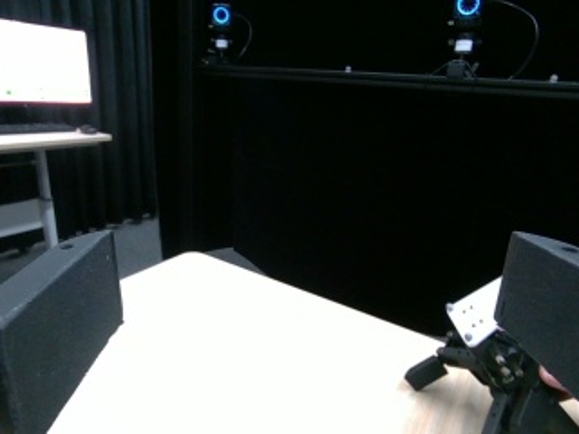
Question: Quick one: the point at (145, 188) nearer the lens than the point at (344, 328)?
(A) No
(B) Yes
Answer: (A)

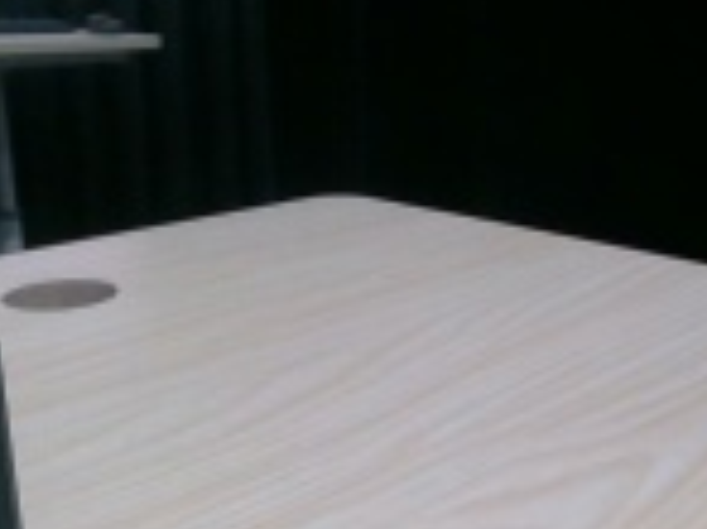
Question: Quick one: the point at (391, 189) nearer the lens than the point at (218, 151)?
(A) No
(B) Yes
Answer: (B)

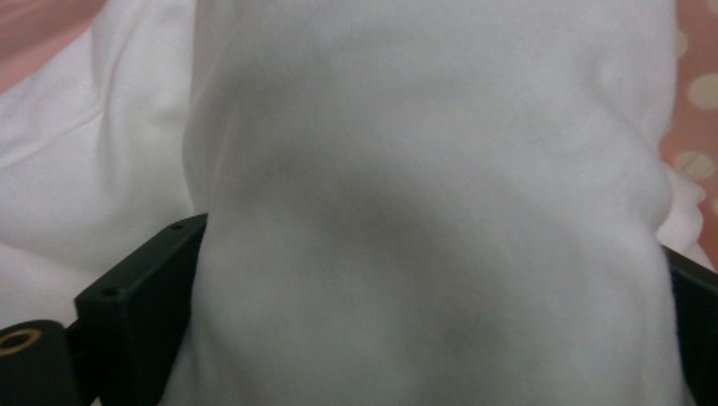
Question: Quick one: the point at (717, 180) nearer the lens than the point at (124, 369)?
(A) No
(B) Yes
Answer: (A)

